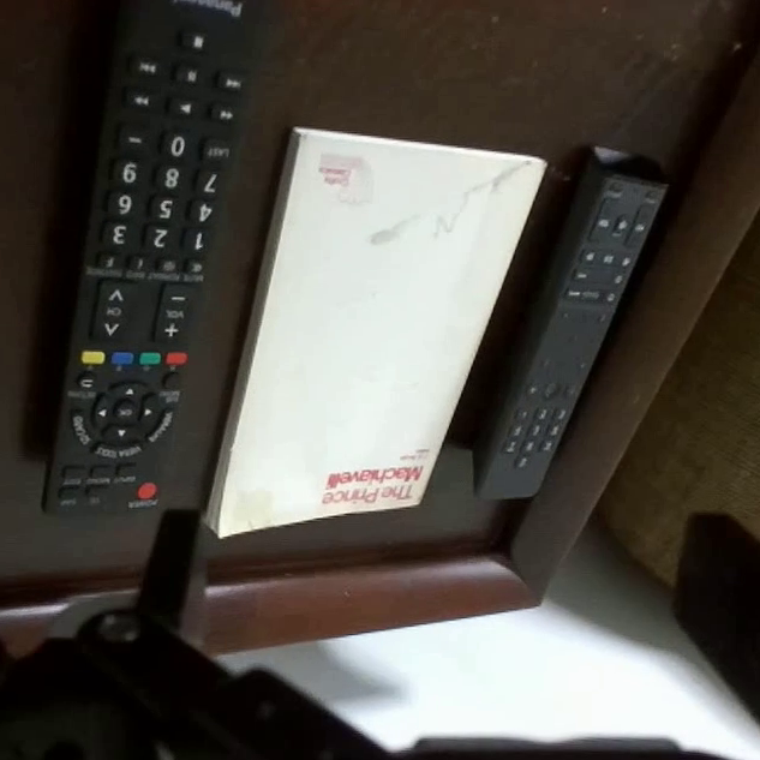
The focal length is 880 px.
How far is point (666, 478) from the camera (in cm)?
66.0
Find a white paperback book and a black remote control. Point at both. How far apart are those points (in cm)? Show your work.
White paperback book: at (401, 211), depth ≈ 35.7 cm
Black remote control: at (183, 61), depth ≈ 27.0 cm
Gap across the image ≈ 8.3 cm
Depth gap = 35.7 - 27.0 = 8.7 cm
Total distance = √(gap across the image² + depth gap²) = √(8.3² + 8.7²) = 12.0 cm
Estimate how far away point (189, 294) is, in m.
0.316
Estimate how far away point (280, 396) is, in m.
0.384
